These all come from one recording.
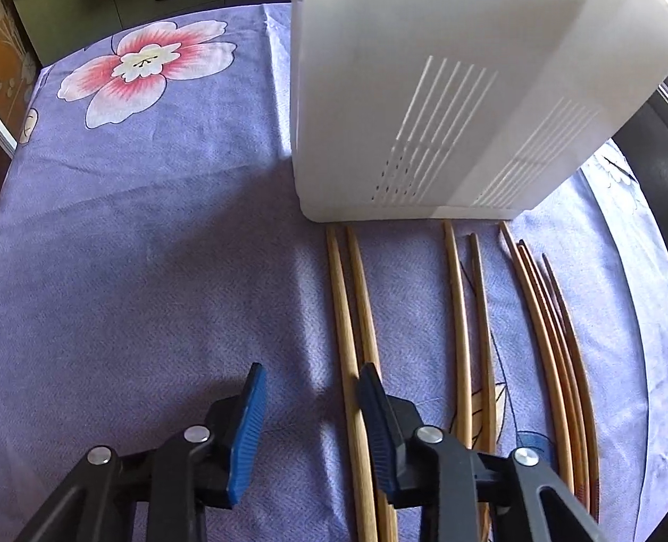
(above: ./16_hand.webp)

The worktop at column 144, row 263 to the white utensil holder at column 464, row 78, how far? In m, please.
0.149
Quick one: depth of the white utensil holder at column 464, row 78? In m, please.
0.077
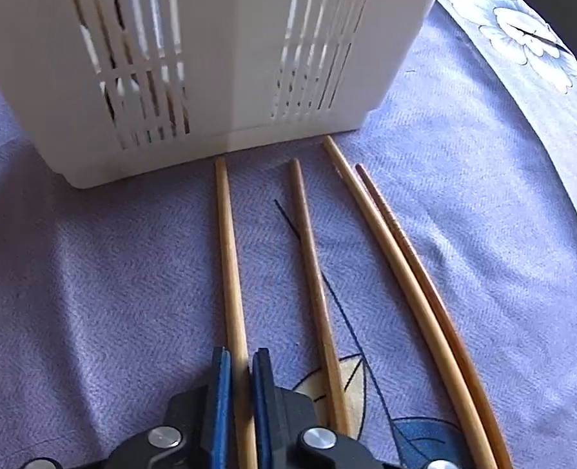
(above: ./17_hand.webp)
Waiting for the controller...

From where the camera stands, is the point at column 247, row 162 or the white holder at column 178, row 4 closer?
white holder at column 178, row 4
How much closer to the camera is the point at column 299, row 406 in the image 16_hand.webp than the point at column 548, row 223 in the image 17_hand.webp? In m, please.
0.050
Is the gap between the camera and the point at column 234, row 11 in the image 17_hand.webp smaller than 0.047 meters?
no
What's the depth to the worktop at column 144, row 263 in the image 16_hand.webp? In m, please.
0.136
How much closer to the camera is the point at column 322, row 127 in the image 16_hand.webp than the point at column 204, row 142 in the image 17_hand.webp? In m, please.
0.046
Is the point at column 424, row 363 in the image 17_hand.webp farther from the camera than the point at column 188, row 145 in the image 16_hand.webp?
no
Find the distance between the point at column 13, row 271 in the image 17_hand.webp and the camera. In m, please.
0.123
